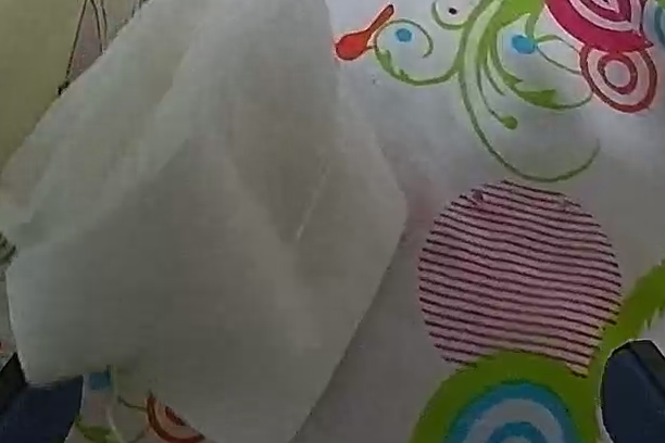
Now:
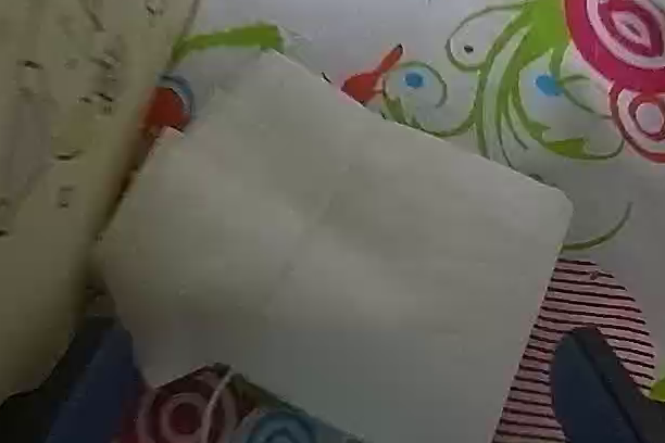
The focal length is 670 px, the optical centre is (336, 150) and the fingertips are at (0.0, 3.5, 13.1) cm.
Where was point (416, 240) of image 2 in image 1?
[404, 172]
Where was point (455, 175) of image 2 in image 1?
[439, 116]
